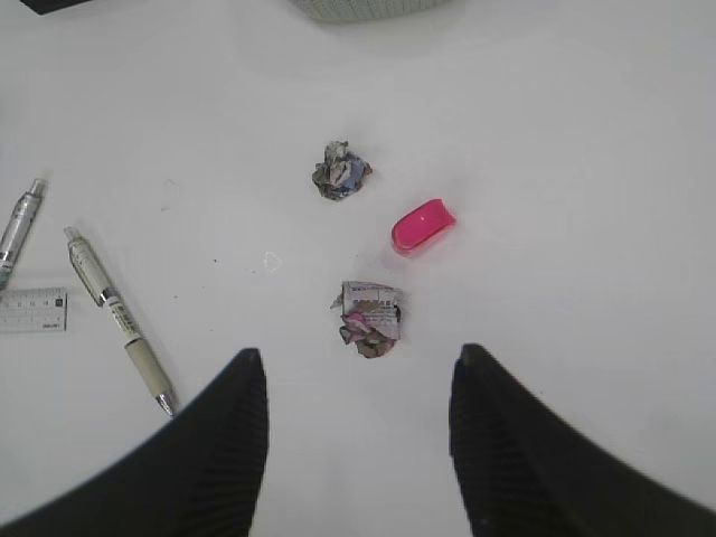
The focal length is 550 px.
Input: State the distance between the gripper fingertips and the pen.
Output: It's 0.289 m.
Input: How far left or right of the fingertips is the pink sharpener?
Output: Close to 0.042 m to the right.
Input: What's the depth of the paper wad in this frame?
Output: Roughly 0.314 m from the viewpoint.
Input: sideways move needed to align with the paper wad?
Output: That's 0.011 m to the right.
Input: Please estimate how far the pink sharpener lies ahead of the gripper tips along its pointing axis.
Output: That'd be 0.188 m.
